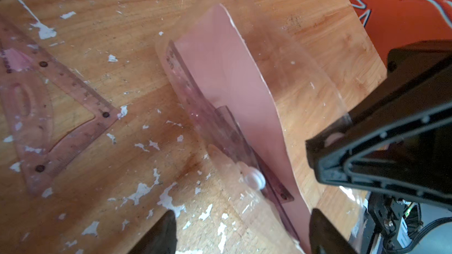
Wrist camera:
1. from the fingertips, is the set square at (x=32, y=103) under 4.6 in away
no
